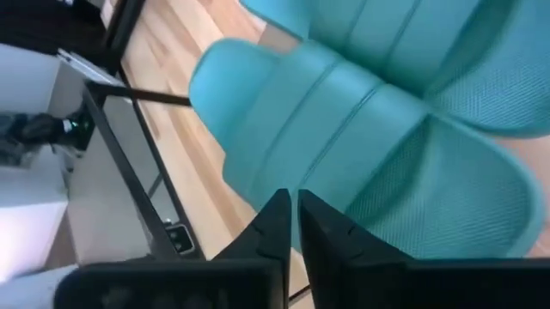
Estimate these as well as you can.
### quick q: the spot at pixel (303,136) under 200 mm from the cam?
Yes.

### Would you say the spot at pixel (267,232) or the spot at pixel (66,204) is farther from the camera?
The spot at pixel (66,204).

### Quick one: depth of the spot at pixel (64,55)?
Around 521 mm.

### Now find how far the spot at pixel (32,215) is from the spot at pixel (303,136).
Around 4207 mm.

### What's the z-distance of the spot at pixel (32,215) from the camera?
Around 3200 mm.

